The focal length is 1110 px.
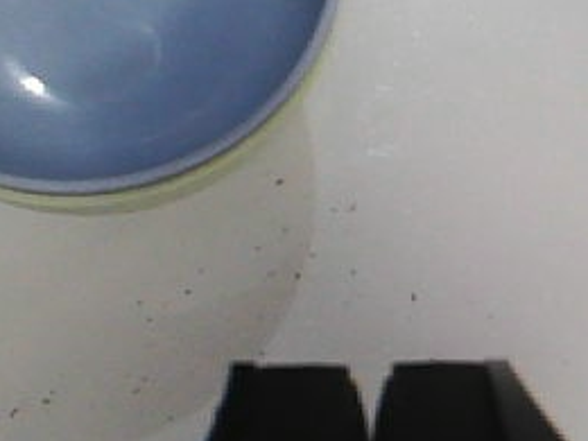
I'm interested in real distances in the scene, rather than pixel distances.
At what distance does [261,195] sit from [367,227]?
34mm

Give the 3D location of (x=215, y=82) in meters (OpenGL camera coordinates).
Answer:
(-0.023, 0.040, -0.324)

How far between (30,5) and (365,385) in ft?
0.493

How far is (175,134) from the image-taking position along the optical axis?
32.0 centimetres

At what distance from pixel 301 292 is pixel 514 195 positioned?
0.071 meters

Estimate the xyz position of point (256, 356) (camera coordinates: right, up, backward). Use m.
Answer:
(-0.010, -0.039, -0.322)

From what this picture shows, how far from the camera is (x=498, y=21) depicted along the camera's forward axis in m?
0.355

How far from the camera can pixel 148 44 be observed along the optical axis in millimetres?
338

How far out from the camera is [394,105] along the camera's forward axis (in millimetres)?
346

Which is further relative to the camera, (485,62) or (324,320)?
(485,62)

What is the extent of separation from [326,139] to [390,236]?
37 mm

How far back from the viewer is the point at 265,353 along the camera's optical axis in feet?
1.056

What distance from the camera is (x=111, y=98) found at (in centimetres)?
33.4

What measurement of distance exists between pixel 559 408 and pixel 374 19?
0.134 meters

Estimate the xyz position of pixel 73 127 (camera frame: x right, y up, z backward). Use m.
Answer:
(-0.064, 0.027, -0.329)

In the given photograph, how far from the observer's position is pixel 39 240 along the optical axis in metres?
0.334

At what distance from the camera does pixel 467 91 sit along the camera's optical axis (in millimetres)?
348

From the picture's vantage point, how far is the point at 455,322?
0.325m

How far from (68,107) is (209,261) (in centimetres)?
6.2
